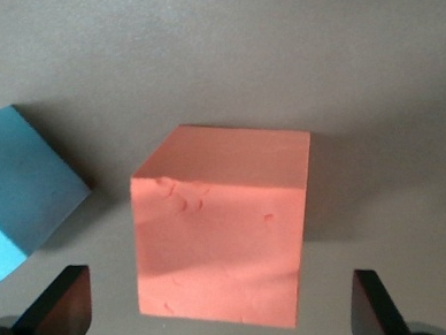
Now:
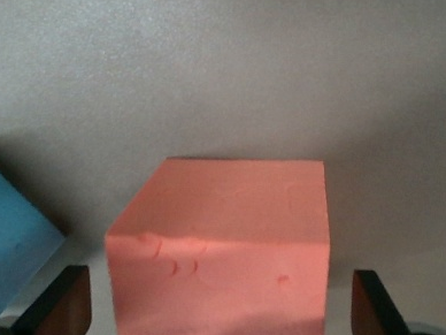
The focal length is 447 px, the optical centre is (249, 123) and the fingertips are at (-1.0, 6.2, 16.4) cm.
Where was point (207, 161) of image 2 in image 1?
[213, 128]
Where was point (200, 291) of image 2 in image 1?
[203, 224]
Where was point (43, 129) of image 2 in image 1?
[76, 97]
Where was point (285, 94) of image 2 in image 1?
[280, 75]
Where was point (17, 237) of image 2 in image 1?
[53, 186]
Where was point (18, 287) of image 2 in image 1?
[54, 226]
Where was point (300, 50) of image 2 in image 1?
[293, 37]
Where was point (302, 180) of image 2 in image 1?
[291, 144]
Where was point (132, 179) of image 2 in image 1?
[150, 142]
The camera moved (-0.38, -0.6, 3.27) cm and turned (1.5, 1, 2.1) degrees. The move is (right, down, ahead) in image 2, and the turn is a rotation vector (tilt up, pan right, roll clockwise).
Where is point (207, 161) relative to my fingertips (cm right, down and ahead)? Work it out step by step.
Match in image 1: (213, 128)
Lens distortion: small
Without the rotation = (213, 128) rotated by (-1.5, -1, -2.1) degrees = (206, 141)
Disparity in y = 141 - 161 = -20 px
Pixels from centre = 141 - 123 = 18 px
Depth = (focal length * move down - pixels from centre * move ahead) / disparity = (447 * (-0.6) - 18 * 3.27) / (-20) = (-268.2 - 58.86) / (-20) = -327.06 / (-20) = 16.4 cm
Right of the camera = (x - centre x) * depth / focal length = (207 - 249) * 16.4 / 447 = -1.5 cm
Down from the camera = (y - centre y) * depth / focal length = (161 - 123) * 16.4 / 447 = 1.4 cm
From the fingertips = (right, down, depth) - fingertips = (-1.5, 1.4, 16.4) - (-1.0, 6.2, 16.4) = (-0.5, -4.8, 0.0) cm
Between the fingers? no
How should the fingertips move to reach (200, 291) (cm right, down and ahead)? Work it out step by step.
Match in image 1: (203, 224)
Lens distortion: small
Without the rotation = (203, 224) rotated by (-1.5, -1, -2.1) degrees = (199, 238)
Disparity in y = 238 - 291 = -53 px
Pixels from centre = 238 - 123 = 115 px
Depth = (focal length * move down - pixels from centre * move ahead) / disparity = (447 * (-0.6) - 115 * 3.27) / (-53) = (-268.2 - 376.05) / (-53) = -644.25 / (-53) = 12.2 cm
Right of the camera = (x - centre x) * depth / focal length = (200 - 249) * 12.2 / 447 = -1.3 cm
Down from the camera = (y - centre y) * depth / focal length = (291 - 123) * 12.2 / 447 = 4.6 cm
From the fingertips = (right, down, depth) - fingertips = (-1.3, 4.6, 12.2) - (-1.0, 6.2, 16.4) = (-0.3, -1.6, -4.2) cm
Between the fingers? no
